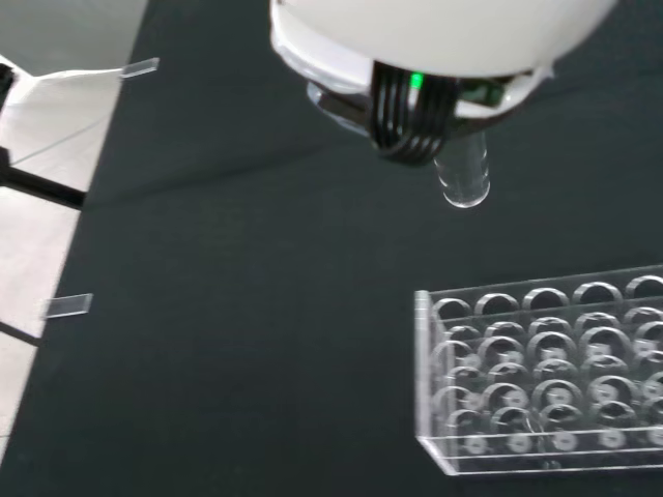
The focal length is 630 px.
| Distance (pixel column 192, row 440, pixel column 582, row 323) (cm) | 26.4 |
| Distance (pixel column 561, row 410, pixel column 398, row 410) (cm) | 9.5 |
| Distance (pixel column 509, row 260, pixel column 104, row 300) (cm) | 32.6 |
